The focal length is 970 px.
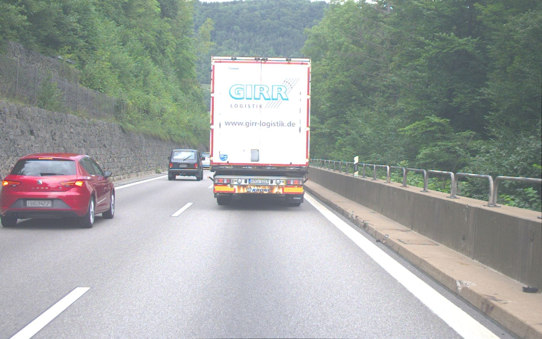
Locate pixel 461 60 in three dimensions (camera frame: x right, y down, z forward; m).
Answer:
(9.45, -5.16, 47.52)

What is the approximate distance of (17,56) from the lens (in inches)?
1363

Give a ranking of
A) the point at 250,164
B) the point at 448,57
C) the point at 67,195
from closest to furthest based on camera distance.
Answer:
1. the point at 67,195
2. the point at 250,164
3. the point at 448,57

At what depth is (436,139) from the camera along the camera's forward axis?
50525 millimetres

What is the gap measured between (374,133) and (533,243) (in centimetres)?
5601

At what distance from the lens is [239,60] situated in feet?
78.8

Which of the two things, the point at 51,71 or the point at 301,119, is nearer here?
the point at 301,119

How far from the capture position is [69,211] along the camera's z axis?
17.1 m

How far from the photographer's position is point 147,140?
2257 inches

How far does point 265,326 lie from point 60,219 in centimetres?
929

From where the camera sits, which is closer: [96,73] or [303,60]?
[303,60]

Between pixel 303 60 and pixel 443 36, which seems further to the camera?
pixel 443 36

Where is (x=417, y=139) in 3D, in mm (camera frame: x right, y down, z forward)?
(8741, -1553, 56828)

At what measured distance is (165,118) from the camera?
73.4 meters

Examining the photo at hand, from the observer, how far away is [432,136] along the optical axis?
163ft

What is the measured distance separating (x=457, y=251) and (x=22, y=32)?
21.3 meters

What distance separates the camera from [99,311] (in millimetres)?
9163

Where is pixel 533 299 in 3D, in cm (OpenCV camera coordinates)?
(258, 129, 945)

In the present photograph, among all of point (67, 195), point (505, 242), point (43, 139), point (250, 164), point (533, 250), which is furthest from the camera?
point (43, 139)

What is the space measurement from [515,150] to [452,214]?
60.1 feet

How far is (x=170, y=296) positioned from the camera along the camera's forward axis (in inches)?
401

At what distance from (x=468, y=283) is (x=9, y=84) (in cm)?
2300

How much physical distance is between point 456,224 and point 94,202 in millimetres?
7027
